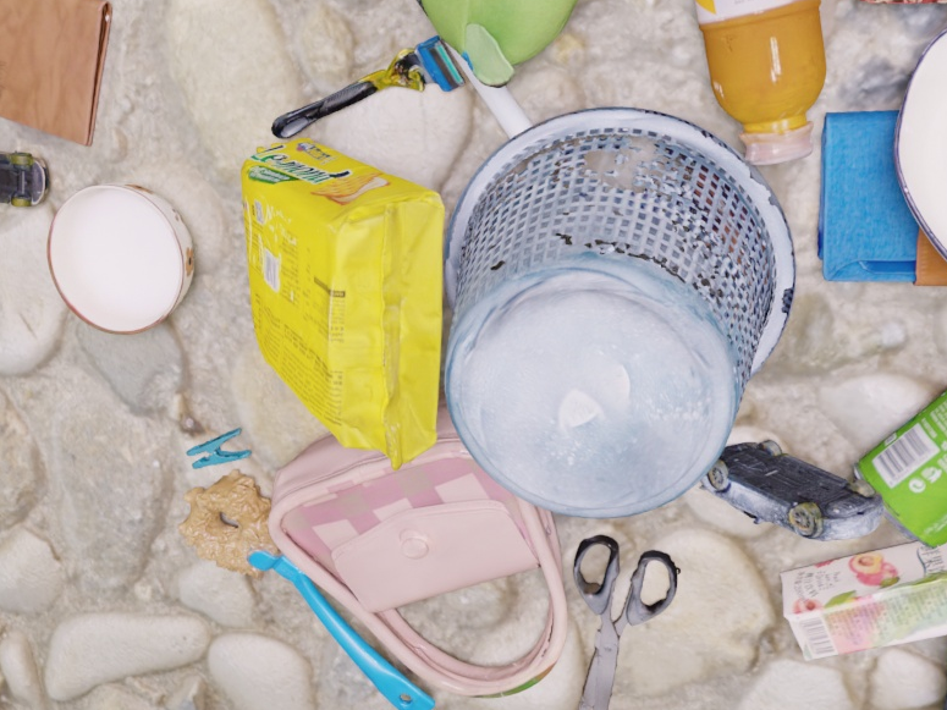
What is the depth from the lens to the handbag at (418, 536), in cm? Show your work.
Opposite edges: (318, 440), (551, 669)
Real size across the view ≈ 24.0 cm
Size in pixels = √((551 − 318)² + (669 − 440)²) = 327 px
Focal length ≈ 1120 px
Distance = focal length × real size ÷ size in pixels = 1120 × 24.0 ÷ 327 = 82.2 cm
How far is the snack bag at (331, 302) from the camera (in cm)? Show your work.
Opposite edges: (350, 157), (344, 447)
Real size across the view ≈ 18.6 cm
Size in pixels = √((350 − 344)² + (447 − 157)²) = 290 px
Distance = focal length × real size ÷ size in pixels = 1120 × 18.6 ÷ 290 = 71.8 cm
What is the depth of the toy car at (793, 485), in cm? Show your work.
Opposite edges: (723, 451), (873, 530)
Real size across the view ≈ 10.7 cm
Size in pixels = √((873 − 723)² + (530 − 451)²) = 170 px
Distance = focal length × real size ÷ size in pixels = 1120 × 10.7 ÷ 170 = 70.5 cm
